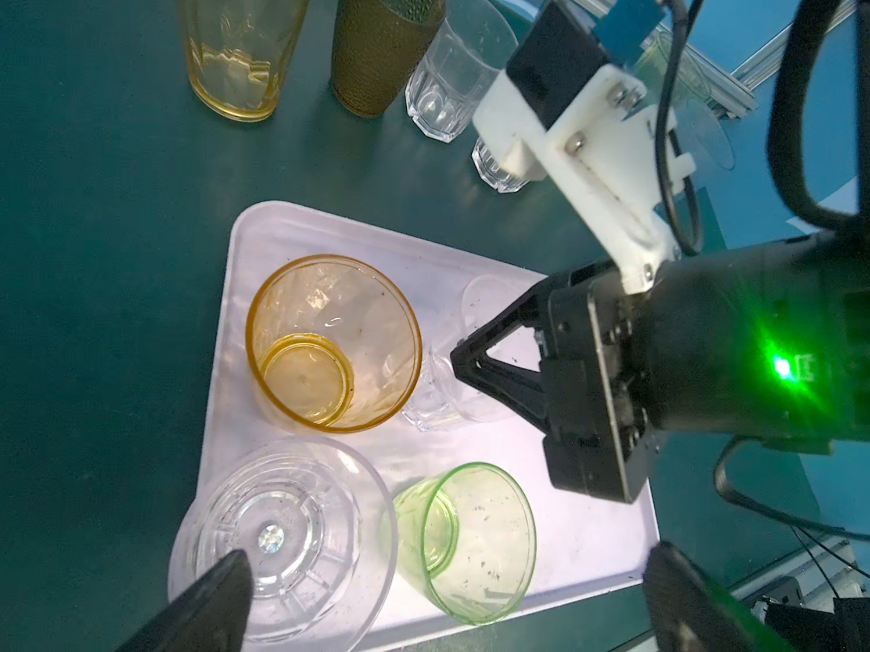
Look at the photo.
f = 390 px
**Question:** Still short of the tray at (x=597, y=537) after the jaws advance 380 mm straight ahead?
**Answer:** no

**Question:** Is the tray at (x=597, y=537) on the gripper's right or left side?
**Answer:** right

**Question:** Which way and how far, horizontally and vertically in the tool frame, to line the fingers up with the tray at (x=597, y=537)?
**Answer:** right by 132 mm and down by 208 mm

